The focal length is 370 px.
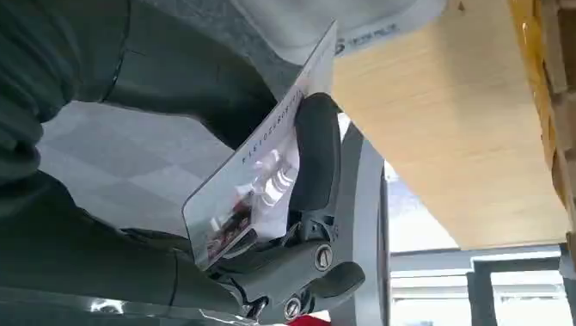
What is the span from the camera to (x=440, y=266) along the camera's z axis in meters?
2.912

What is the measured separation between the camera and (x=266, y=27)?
176mm

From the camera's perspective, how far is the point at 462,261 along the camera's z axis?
284.8 centimetres

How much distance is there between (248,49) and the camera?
1.229m

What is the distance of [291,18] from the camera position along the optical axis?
0.170 meters
